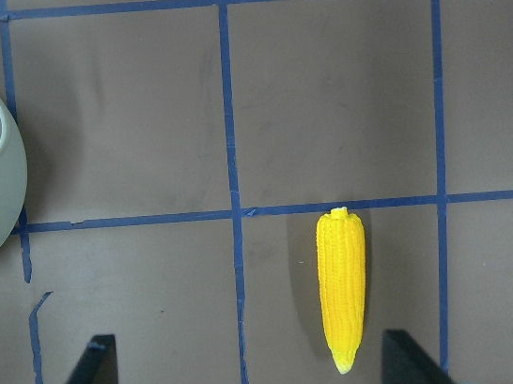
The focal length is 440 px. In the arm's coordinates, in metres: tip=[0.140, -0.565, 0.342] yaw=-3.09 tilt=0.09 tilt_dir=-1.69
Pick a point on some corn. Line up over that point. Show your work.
Corn: at (340, 235)
Spot straight below the gripper: (223, 230)
Gap right in the image ≈ 0.121 m
Gap up in the image ≈ -0.003 m
Image right, in the arm's axes = (cos(yaw), sin(yaw)) = (cos(-3.09), sin(-3.09)) = (-0.999, -0.052)
Image up, in the arm's axes = (-sin(yaw), cos(yaw)) = (0.052, -0.999)
Move = gap right × image right + gap up × image up = 0.121 × (-0.999, -0.052) + (-0.003) × (0.052, -0.999) = (-0.121, -0.003) m
Target = tip + move = (0.140, -0.565) + (-0.121, -0.003) = (0.019, -0.568) m
Length of the move = √((-0.121)² + (-0.003)²) = 0.121 m
Already lined up (within 0.02 m)? 0.121 ≥ 0.02, so no
